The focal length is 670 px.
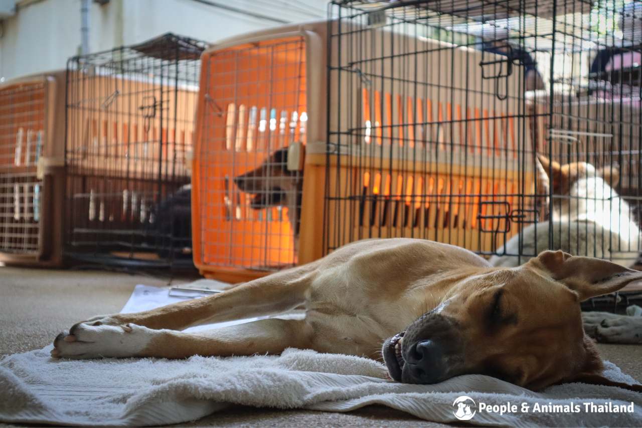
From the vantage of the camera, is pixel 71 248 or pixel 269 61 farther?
pixel 71 248

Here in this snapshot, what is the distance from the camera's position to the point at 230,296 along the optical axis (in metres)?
1.93

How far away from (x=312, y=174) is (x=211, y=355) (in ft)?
5.60

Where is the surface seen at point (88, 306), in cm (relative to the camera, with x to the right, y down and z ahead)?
(-99, 39, 284)

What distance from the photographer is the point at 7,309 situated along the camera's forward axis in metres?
2.68

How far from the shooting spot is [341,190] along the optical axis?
342cm

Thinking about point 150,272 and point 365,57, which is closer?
point 365,57

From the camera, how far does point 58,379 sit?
144 centimetres

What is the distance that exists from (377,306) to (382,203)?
1745mm

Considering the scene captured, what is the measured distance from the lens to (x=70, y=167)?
479 cm

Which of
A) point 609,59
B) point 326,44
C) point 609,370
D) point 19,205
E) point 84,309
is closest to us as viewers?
point 609,370

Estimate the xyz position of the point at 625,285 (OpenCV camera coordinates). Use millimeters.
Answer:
(698, 164, 1528)

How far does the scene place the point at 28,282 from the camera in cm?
380

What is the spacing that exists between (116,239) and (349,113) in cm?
255

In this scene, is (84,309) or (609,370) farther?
(84,309)

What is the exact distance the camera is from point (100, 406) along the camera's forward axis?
4.12 ft

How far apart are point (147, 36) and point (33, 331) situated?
588 cm

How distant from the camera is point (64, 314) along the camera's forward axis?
2.59 meters

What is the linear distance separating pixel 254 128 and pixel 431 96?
104 centimetres

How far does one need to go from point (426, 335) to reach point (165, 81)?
182 inches

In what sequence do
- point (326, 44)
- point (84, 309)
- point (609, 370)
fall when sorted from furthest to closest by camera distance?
point (326, 44) → point (84, 309) → point (609, 370)

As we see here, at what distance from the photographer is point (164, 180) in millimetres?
5090

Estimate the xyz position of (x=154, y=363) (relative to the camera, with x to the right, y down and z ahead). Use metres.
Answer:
(-0.41, 0.36, 1.63)
